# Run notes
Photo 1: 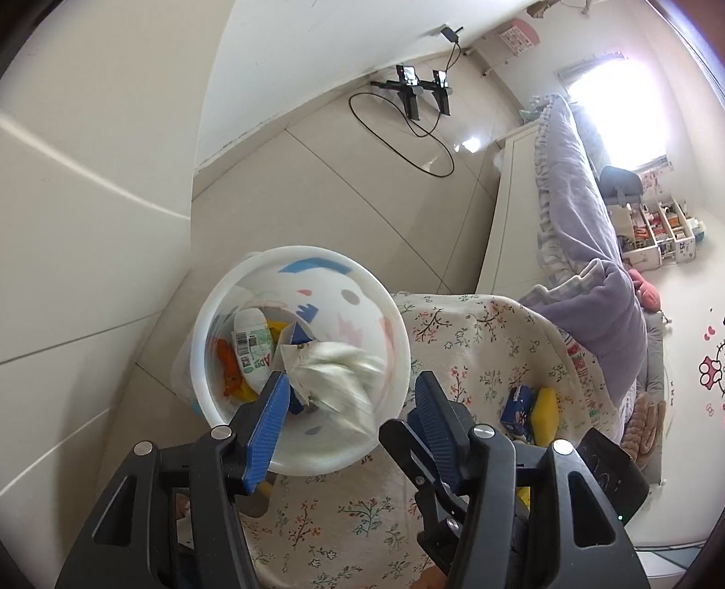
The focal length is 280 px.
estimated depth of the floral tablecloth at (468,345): 12 inches
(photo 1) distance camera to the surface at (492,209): 44 inches
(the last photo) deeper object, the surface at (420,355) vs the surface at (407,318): the surface at (407,318)
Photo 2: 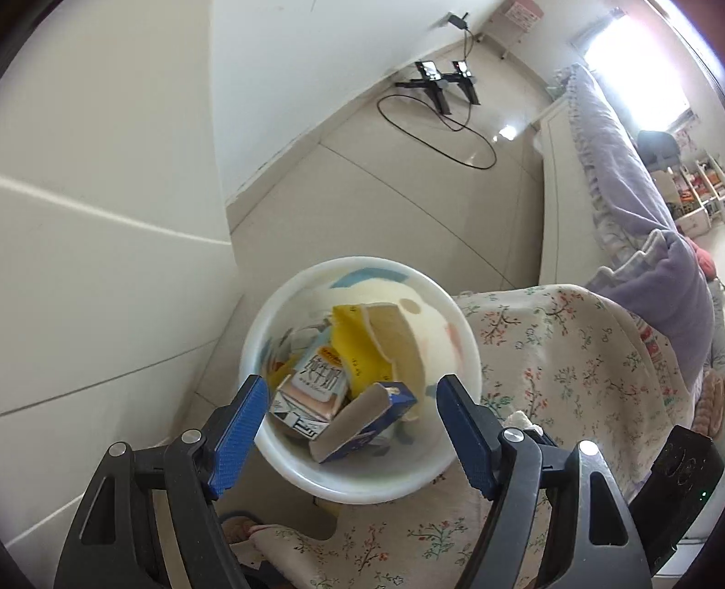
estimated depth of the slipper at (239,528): 13 inches
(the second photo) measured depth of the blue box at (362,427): 8 inches
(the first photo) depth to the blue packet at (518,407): 13 inches
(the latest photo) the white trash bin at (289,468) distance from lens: 6 inches
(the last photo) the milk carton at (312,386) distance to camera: 9 inches
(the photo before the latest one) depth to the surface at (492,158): 50 inches
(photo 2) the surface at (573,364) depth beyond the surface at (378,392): 2 inches
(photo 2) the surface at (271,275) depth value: 20 inches
